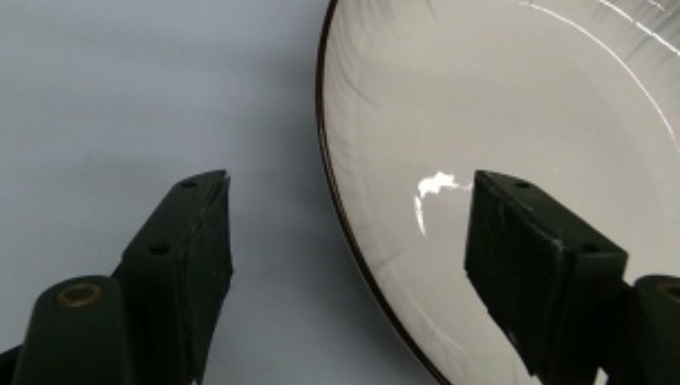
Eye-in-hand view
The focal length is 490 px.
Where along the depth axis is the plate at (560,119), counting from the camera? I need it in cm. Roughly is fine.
18cm
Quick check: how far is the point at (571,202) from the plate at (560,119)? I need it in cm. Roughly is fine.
3cm
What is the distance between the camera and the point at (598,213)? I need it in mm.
173mm
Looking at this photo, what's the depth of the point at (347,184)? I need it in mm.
134mm
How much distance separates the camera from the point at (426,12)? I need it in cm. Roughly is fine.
16cm
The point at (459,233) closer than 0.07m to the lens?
nope
